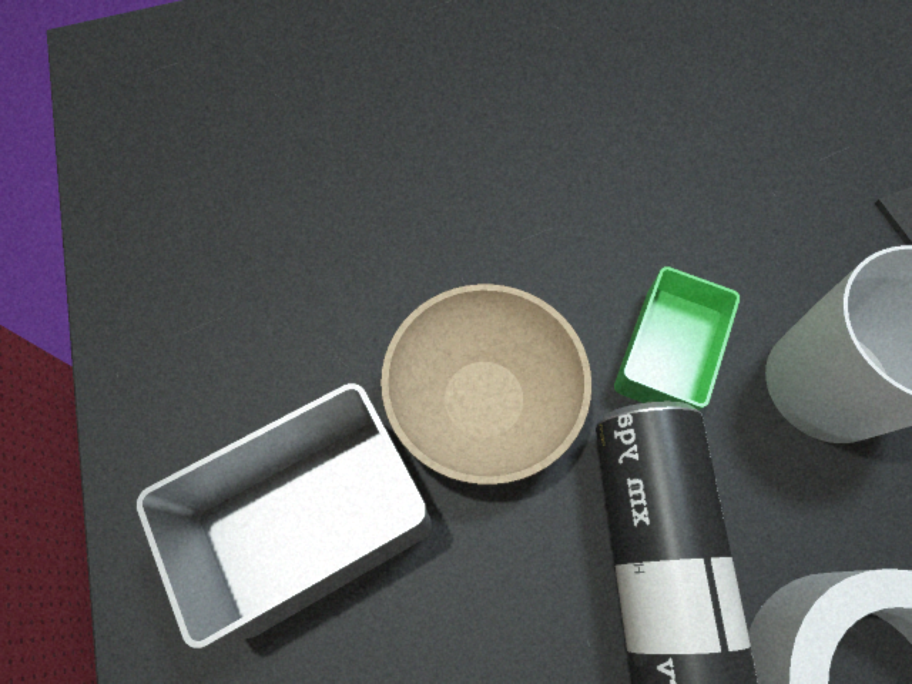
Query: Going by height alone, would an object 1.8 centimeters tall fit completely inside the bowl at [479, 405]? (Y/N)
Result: Y
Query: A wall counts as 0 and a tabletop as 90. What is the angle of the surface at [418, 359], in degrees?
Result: 39°
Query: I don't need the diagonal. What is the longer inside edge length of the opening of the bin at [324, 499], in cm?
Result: 10.4 centimeters
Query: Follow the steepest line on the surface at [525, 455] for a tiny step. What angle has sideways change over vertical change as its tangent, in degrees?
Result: 37°
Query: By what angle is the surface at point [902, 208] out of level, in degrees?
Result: 0°
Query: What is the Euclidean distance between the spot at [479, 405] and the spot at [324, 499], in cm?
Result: 9.8 centimeters
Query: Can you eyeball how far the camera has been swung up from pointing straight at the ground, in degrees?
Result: 22°
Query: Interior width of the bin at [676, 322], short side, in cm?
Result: 4.2 centimeters
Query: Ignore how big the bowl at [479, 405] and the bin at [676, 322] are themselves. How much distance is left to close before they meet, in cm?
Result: 2.4 centimeters
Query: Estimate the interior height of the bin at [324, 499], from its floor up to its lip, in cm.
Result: 6.4 centimeters
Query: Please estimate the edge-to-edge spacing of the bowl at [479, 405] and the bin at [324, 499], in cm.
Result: 0.4 centimeters
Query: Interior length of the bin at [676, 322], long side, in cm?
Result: 7.0 centimeters
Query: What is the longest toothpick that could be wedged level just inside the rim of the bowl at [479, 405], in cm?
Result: 10.0 centimeters
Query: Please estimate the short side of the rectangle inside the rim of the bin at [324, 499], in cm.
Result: 6.6 centimeters
